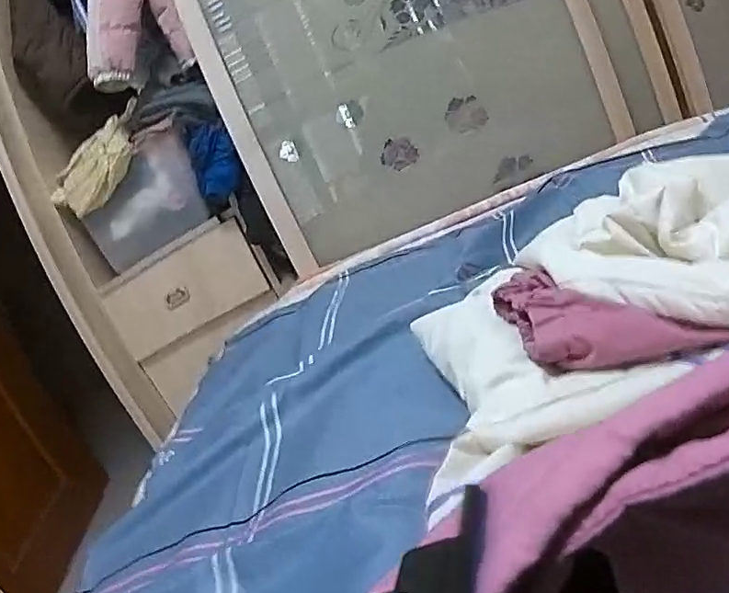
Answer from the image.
What's the depth of point (x=292, y=208) in this frame? Report lengths in metres.
1.232
What's the depth of point (x=264, y=164) in this frame? Report lengths in metres.
1.197
What's the depth of point (x=658, y=127) in this frame? Report lengths in metres.
1.164
What's the depth of point (x=174, y=435) in this frame? Report lengths in metres.
0.766
What's the depth of point (x=343, y=490) in this frame? Report lengths in metres.
0.398
What's the depth of point (x=132, y=515) in this frame? Report lengths in metres.
0.542
Between point (x=292, y=208) and point (x=264, y=164), what's the distance? Report lengths in metres.
0.117
